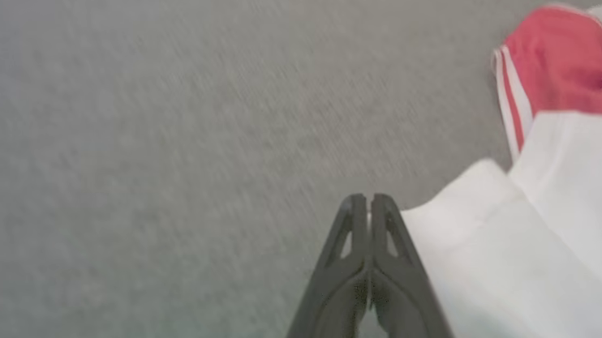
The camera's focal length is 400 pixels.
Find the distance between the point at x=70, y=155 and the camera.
15.4 cm
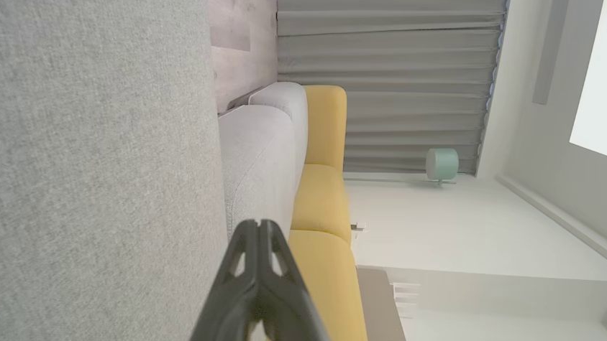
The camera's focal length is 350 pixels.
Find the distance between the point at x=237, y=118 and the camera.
123.6 cm
